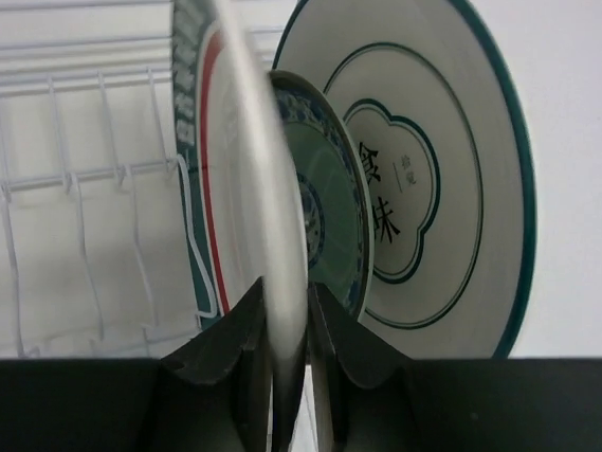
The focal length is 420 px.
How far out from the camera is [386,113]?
0.182 meters

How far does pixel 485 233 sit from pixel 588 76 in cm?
35.7

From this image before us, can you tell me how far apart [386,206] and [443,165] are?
4.4cm

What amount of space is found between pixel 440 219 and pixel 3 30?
30.2 centimetres

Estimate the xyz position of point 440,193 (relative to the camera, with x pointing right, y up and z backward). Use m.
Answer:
(0.054, 0.013, -0.160)

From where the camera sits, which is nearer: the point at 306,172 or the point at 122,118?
the point at 306,172

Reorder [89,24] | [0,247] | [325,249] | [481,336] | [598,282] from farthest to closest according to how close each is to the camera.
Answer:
[598,282], [89,24], [0,247], [325,249], [481,336]

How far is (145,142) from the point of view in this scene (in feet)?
0.936

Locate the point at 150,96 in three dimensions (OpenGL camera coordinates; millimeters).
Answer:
(-105, 90, -290)

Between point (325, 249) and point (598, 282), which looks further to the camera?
point (598, 282)

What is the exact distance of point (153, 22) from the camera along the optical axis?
0.972 feet

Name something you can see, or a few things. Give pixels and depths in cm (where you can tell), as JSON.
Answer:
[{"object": "big plate", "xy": [430, 184], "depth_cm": 16.6}, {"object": "teal plate", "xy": [328, 221], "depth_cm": 18.3}, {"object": "held plate", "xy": [240, 184]}]

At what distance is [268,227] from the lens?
116mm

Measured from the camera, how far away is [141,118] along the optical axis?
286 mm

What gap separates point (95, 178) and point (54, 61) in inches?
3.31

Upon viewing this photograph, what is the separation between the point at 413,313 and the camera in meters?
0.185

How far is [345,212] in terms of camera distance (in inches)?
6.72

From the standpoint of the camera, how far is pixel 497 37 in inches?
14.53
